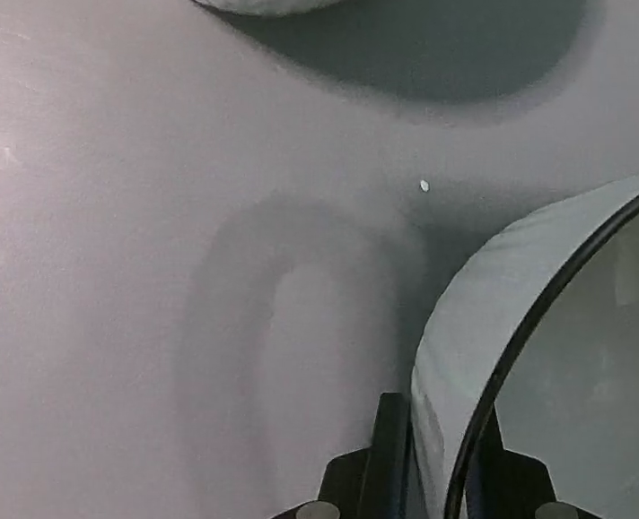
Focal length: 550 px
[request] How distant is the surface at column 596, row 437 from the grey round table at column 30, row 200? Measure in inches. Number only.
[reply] 6.5
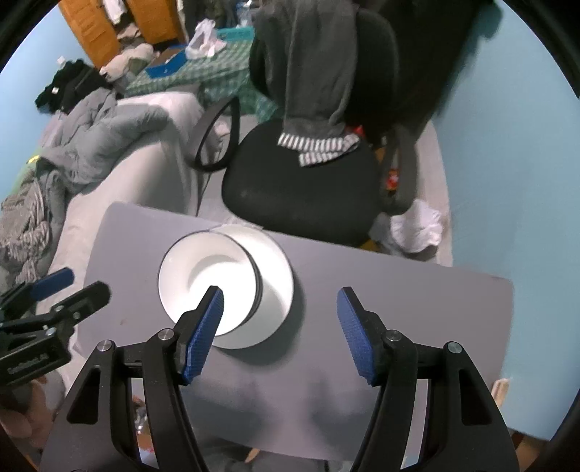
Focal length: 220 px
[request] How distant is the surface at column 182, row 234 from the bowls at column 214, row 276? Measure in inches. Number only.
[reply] 6.5
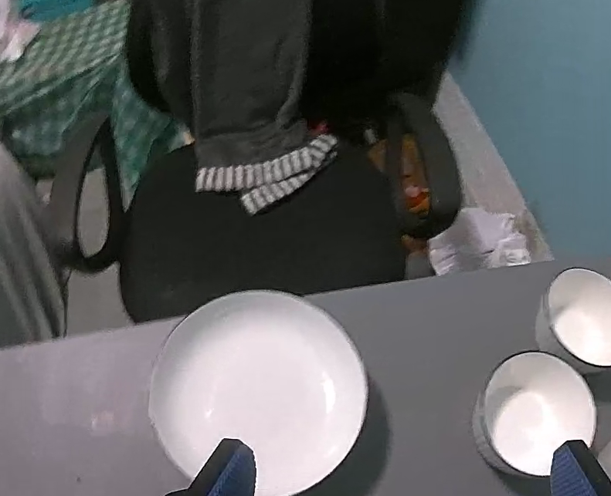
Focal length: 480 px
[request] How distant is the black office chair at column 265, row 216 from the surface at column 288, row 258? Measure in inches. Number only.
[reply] 3.5
